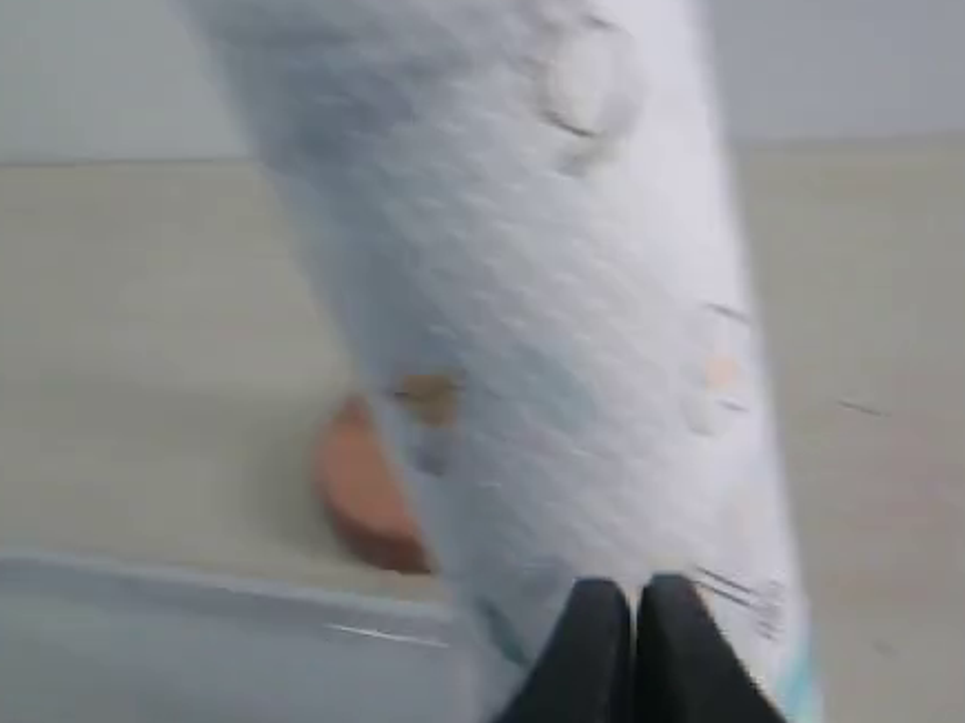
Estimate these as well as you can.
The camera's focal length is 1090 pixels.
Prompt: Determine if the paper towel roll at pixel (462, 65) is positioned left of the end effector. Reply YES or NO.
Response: YES

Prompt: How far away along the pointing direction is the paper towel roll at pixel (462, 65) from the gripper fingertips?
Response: About 0.056 m, forward only.

